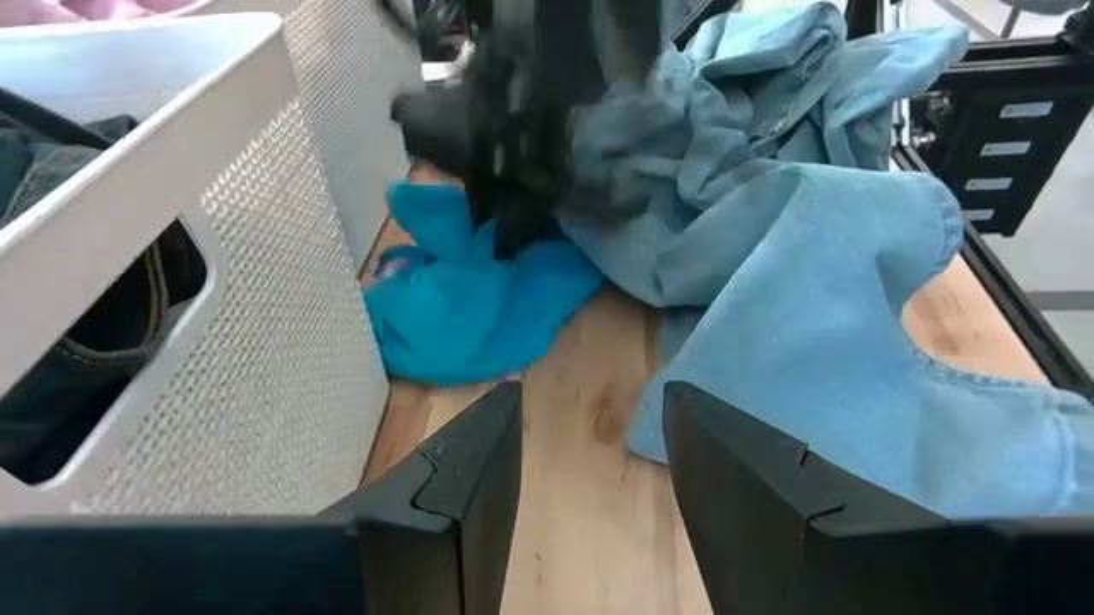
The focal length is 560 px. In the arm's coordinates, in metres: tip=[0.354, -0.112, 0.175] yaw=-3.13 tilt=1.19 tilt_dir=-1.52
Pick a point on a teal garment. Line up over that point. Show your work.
Teal garment: pixel (470, 310)
Going straight down, the gripper lands: below the image
Gap right in the image ≈ -0.082 m
Gap up in the image ≈ 0.215 m
Image right, in the arm's axes = (cos(yaw), sin(yaw)) = (cos(-3.13), sin(-3.13)) = (-1.000, -0.012)
Image up, in the arm's axes = (-sin(yaw), cos(yaw)) = (0.012, -1.000)
Move = gap right * image right + gap up * image up = -0.082 * (-1.000, -0.012) + 0.215 * (0.012, -1.000) = (0.085, -0.214) m
Goal = tip + move = (0.354, -0.112) + (0.085, -0.214) = (0.439, -0.326) m
Length of the move = sqrt(0.085^2 + (-0.214)^2) = 0.230 m
Lined up already (within 0.02 m)? 0.230 >= 0.02, so no
